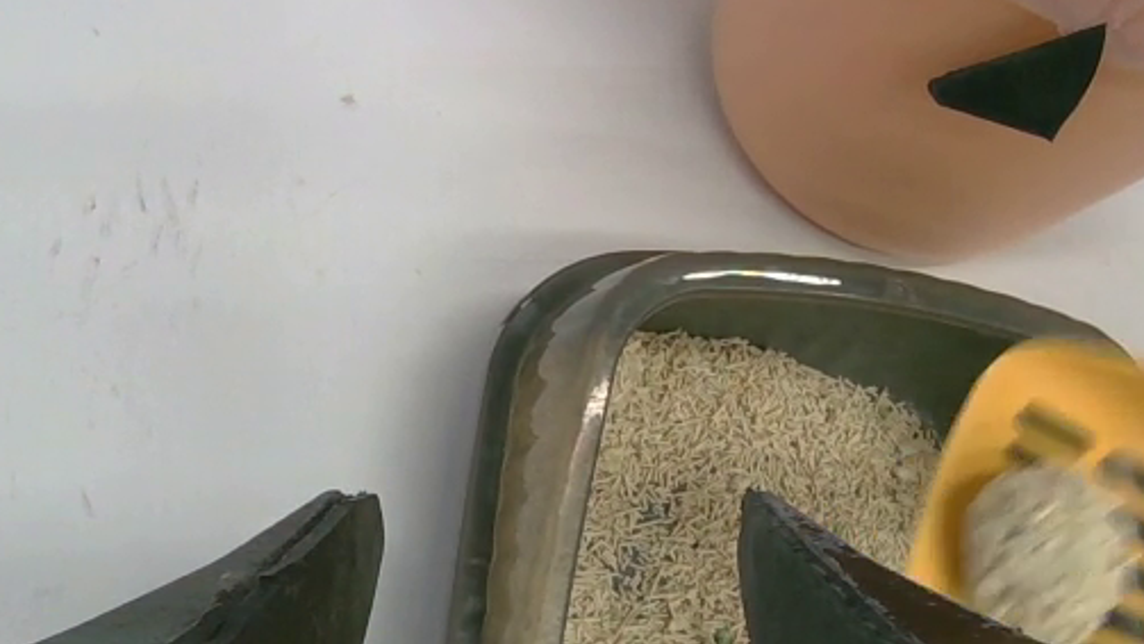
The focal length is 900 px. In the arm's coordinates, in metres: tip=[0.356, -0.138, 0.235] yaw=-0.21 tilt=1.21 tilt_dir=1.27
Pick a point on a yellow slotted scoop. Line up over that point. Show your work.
Yellow slotted scoop: at (1133, 428)
Where the gripper would land: (419, 616)
Gap right in the picture ≈ 0.134 m
Gap up in the picture ≈ 0.029 m
Picture right, in the arm's axes = (cos(yaw), sin(yaw)) = (cos(-0.21), sin(-0.21)) = (0.978, -0.208)
Picture up, in the arm's axes = (-sin(yaw), cos(yaw)) = (0.208, 0.978)
Move = gap right × picture right + gap up × picture up = 0.134 × (0.978, -0.208) + 0.029 × (0.208, 0.978) = (0.137, 0.000) m
Goal = tip + move = (0.356, -0.138) + (0.137, 0.000) = (0.493, -0.138) m
Length of the move = √(0.137² + 0.000²) = 0.137 m
Lined up before the move (within 0.02 m)? 0.137 ≥ 0.02, so no
